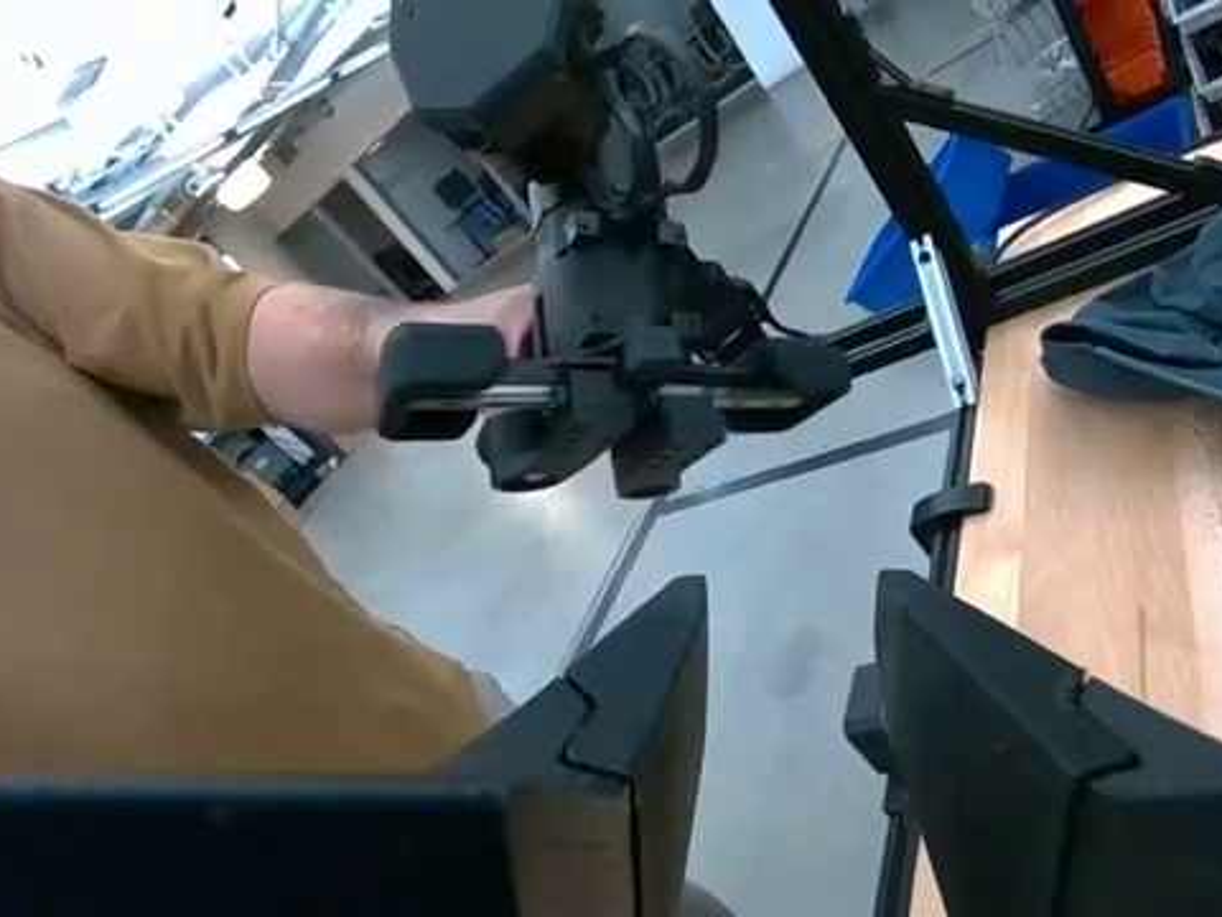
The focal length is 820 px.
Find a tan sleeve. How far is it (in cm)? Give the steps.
Location: (131, 296)
Edge pixels: (77, 366), (142, 236)
Apparent span = √((142 - 77)² + (366 - 236)²) = 145 px
Real span ≈ 8.9 cm
Depth = focal length × real span / apparent span = 820 × 8.9 / 145 = 50.3 cm
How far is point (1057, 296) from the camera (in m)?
0.72
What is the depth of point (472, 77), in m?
0.29
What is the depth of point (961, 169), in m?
2.49
